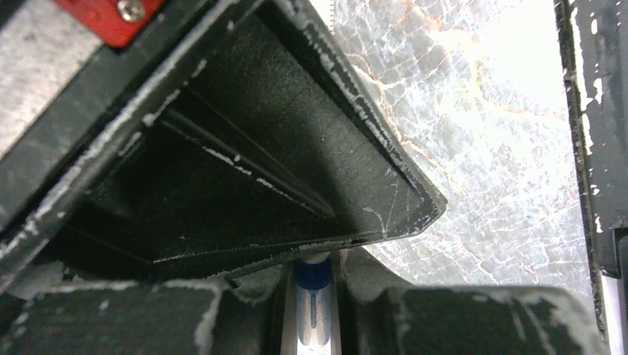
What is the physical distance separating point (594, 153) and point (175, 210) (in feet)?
0.86

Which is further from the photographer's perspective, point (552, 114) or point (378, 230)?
point (552, 114)

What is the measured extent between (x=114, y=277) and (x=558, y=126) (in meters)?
0.26

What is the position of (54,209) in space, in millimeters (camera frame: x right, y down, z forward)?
(-39, 5, 48)

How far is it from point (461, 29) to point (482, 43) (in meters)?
0.02

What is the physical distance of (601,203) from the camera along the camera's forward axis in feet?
0.75

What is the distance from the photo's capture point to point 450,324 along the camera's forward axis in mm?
31

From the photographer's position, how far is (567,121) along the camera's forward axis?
0.21 metres

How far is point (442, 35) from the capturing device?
210mm

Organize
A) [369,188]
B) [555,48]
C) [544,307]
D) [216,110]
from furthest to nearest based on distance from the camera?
[555,48] → [369,188] → [216,110] → [544,307]

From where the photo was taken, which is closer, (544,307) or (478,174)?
(544,307)

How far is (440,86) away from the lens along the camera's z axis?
0.744 feet

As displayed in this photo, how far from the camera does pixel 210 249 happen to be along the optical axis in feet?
0.26

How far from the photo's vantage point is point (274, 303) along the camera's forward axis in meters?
0.04

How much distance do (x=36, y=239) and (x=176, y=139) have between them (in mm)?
26

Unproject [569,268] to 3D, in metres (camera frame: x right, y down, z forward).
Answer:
(0.214, 0.076, 0.264)

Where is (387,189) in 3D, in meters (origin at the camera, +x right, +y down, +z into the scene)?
(0.020, 0.003, 0.088)

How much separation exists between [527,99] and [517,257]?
14.4 cm

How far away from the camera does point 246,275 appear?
0.08 metres

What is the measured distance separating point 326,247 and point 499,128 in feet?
0.64

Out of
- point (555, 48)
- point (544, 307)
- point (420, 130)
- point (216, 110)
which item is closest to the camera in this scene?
point (544, 307)

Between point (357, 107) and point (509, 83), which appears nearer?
point (357, 107)

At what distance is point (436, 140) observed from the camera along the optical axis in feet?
0.82
